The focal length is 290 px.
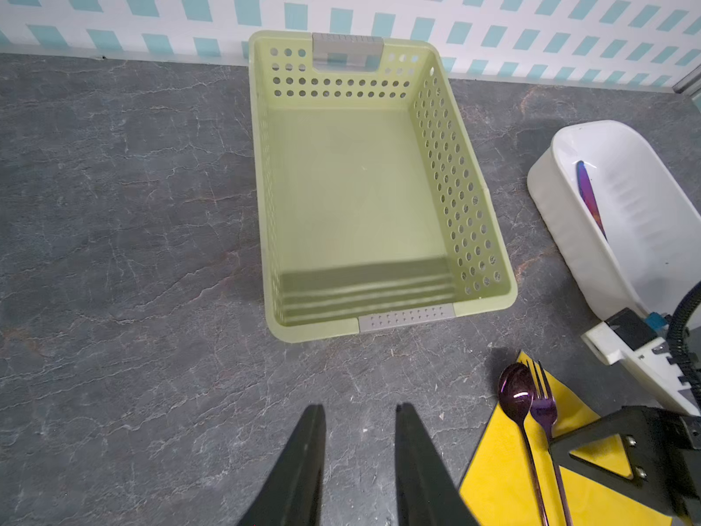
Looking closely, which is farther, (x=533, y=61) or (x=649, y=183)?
(x=533, y=61)

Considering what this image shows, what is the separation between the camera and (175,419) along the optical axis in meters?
0.256

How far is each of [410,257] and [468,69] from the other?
0.366 m

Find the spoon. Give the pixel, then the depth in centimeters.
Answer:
(518, 401), 29.0 centimeters

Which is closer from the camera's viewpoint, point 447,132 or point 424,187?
point 447,132

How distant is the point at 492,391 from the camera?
304 mm

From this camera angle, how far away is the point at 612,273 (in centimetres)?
30.9

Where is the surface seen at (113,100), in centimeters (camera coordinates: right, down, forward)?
(-27.3, -17.6, 34.2)

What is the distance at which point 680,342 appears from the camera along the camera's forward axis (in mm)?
249

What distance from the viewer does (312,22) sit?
1.287 ft

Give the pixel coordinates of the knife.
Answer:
(591, 200)

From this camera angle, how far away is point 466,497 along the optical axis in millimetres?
267

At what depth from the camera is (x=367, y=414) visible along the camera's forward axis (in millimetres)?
279

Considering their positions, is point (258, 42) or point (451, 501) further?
point (258, 42)

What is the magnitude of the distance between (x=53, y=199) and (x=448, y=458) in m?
0.448

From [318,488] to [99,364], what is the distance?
0.270 meters

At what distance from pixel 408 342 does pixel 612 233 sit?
338 millimetres

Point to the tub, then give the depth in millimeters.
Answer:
[661,237], 363 millimeters

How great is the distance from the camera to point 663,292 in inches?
14.09

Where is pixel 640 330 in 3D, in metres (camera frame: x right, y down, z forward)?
(0.265, 0.058, 0.261)
